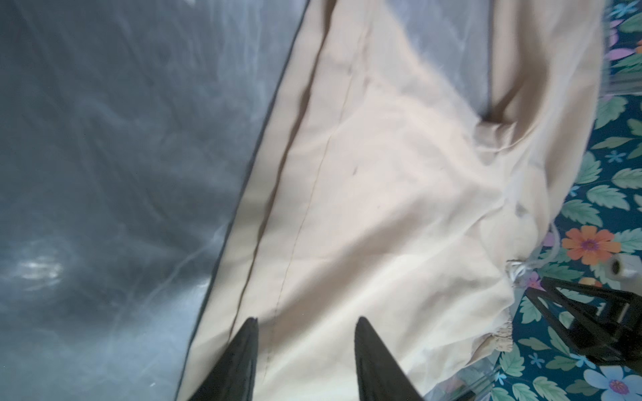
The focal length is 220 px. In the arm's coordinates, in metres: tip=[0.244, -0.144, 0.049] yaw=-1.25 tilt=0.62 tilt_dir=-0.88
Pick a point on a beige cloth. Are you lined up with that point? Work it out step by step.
Beige cloth: pixel (418, 194)
Going straight down, the gripper lands at: (266, 283)
Gap right in the picture ~ 0.119 m
Gap up in the picture ~ 0.036 m
Picture right, in the arm's axes = (cos(yaw), sin(yaw)) = (cos(-1.25), sin(-1.25)) = (0.315, -0.949)
Picture up, in the arm's axes = (-sin(yaw), cos(yaw)) = (0.949, 0.315)
Move = gap right * picture right + gap up * picture up = 0.119 * (0.315, -0.949) + 0.036 * (0.949, 0.315) = (0.072, -0.102) m
Target = tip + move = (0.244, -0.144) + (0.072, -0.102) = (0.316, -0.246) m
Distance to move = sqrt(0.072**2 + (-0.102)**2) = 0.125 m
Lined up (within 0.02 m)? 0.125 >= 0.02, so no
